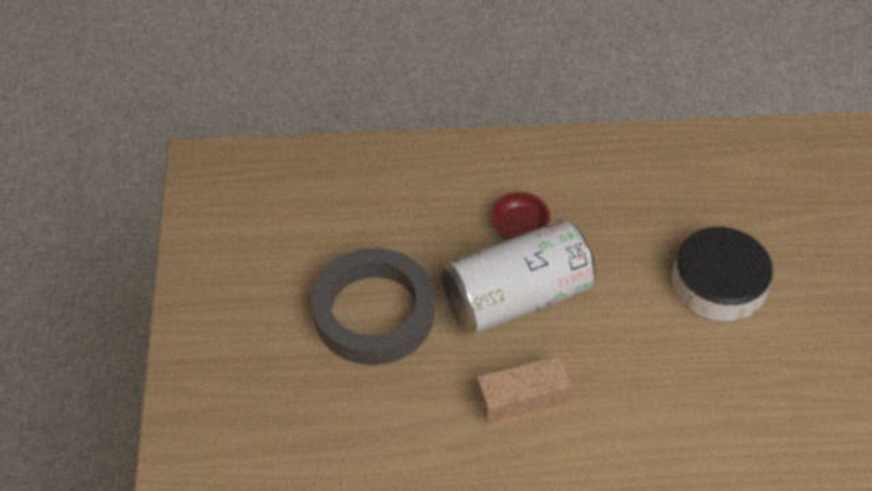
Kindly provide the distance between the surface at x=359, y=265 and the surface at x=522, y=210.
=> Approx. 169 millimetres.
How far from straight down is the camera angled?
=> Approx. 36°.
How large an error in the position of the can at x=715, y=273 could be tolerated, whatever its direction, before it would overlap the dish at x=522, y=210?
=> Approx. 120 millimetres.
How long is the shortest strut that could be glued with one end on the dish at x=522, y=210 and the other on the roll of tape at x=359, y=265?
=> Approx. 84 millimetres.
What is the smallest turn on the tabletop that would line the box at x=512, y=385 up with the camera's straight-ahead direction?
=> Approx. 74°.
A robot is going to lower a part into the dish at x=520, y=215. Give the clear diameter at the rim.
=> Approx. 48 millimetres.
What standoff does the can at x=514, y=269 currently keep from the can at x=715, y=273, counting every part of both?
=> Approx. 74 millimetres.
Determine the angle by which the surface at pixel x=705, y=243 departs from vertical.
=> Approx. 90°.
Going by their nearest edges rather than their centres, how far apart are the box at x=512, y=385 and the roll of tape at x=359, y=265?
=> Approx. 67 millimetres.
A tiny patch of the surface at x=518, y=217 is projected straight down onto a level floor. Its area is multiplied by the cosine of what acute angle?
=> Approx. 0°.
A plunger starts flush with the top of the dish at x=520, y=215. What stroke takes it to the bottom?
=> Approx. 10 millimetres.
